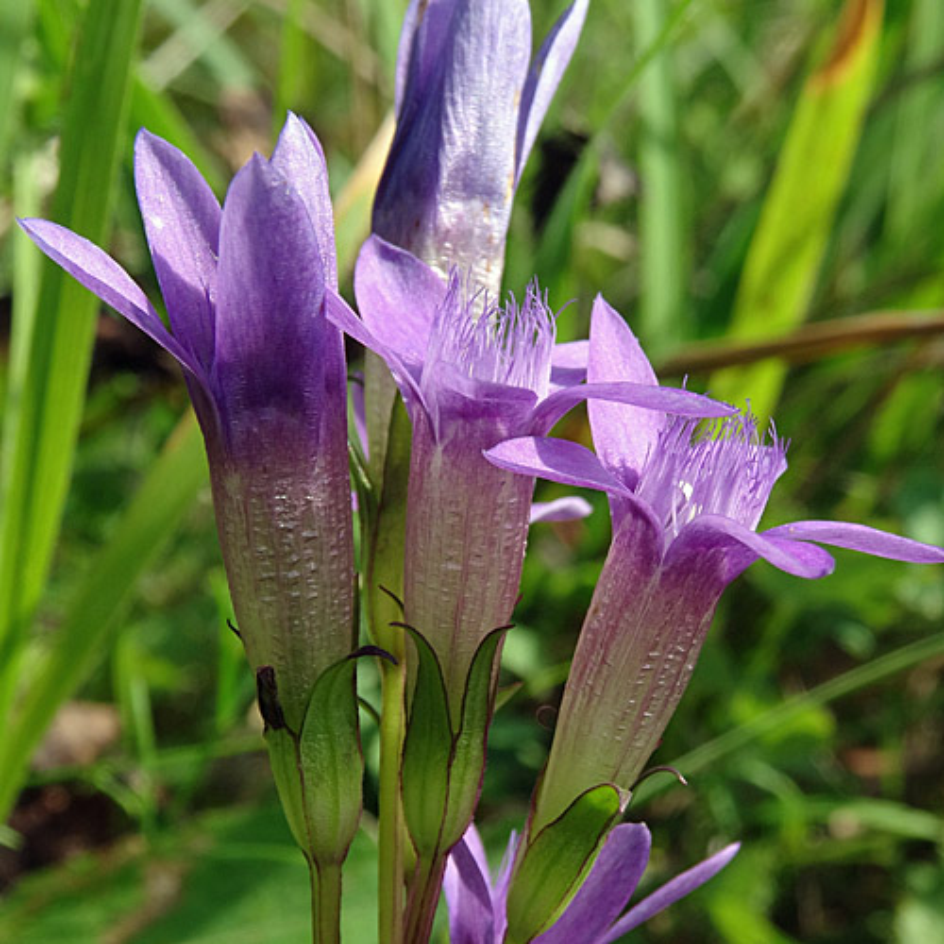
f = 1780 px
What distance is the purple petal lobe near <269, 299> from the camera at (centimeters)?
~7.8 centimetres.
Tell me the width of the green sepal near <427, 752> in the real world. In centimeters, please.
~0.2 centimetres.
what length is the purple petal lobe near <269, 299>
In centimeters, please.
~1.1 centimetres.
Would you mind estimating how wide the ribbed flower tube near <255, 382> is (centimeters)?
~0.7 centimetres.
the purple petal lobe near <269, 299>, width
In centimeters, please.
~0.5 centimetres.
